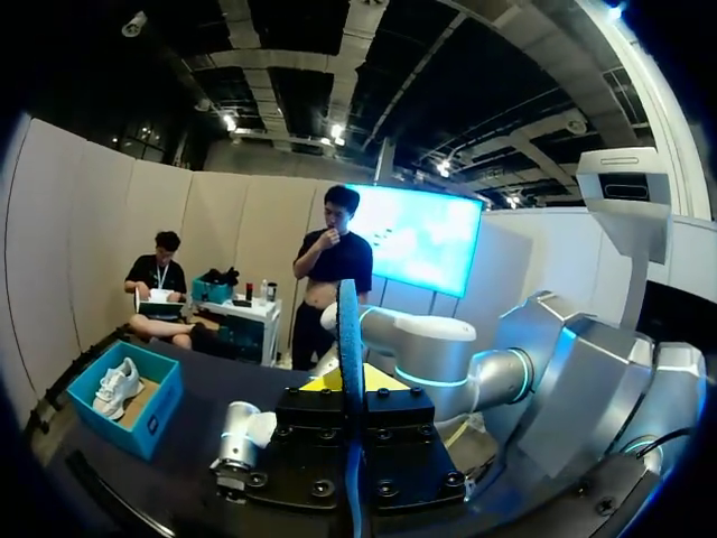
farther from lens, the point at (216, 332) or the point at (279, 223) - the point at (279, 223)
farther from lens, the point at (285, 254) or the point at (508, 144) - the point at (508, 144)
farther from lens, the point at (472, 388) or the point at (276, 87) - the point at (276, 87)
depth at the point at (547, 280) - 1.9 m
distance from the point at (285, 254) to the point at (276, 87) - 4.1 m
